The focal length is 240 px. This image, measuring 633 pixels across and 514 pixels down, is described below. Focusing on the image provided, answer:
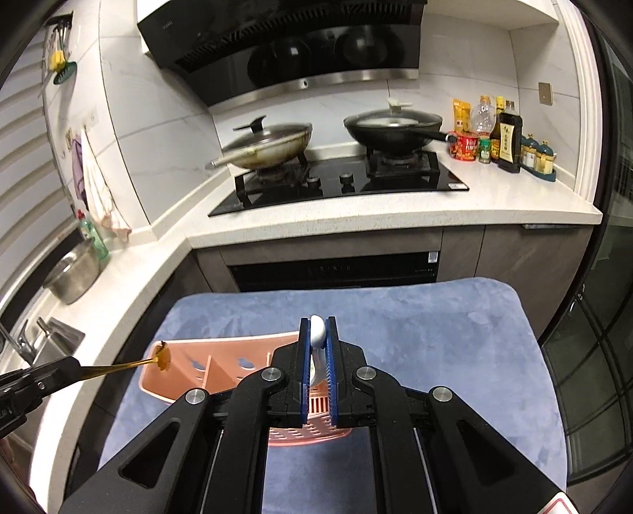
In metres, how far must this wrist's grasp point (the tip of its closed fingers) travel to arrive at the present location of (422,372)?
0.22

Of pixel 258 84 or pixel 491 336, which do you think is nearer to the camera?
pixel 491 336

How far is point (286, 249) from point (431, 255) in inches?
14.52

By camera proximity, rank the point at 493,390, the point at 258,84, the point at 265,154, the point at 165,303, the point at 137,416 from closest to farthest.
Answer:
the point at 493,390
the point at 137,416
the point at 165,303
the point at 265,154
the point at 258,84

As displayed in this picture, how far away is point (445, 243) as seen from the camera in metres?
0.55

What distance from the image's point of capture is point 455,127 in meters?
0.78

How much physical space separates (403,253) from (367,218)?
13.9cm

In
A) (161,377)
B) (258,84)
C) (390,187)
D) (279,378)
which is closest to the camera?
(279,378)

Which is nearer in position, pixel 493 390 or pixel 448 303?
pixel 493 390

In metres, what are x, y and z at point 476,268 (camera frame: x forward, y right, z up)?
(0.577, 0.437, -0.006)

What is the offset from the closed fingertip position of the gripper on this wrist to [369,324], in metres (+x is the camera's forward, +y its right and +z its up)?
(0.228, 0.076, -0.051)

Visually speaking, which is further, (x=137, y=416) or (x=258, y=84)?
(x=258, y=84)

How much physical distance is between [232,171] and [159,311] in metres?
0.80

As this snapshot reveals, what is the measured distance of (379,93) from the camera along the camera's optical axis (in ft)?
2.61

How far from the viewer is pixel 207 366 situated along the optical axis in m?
0.21

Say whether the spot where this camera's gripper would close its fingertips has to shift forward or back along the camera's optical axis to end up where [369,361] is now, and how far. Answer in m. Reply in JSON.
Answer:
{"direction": "forward", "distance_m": 0.180}

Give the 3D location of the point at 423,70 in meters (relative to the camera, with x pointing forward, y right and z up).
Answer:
(0.690, 0.429, 0.798)

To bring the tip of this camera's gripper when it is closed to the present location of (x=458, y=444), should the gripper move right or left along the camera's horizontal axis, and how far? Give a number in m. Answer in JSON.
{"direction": "right", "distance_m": 0.036}

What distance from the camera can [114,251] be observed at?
699 mm

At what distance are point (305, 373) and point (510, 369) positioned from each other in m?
0.33

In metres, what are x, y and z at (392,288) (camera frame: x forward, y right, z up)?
(0.404, 0.126, -0.038)

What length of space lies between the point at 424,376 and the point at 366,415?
0.26 meters

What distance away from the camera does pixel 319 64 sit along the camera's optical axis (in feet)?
2.20

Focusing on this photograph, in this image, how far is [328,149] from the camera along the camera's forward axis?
0.96 m

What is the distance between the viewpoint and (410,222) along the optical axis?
1.685 feet

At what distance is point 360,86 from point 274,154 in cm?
51.0

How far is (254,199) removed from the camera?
71.3 cm
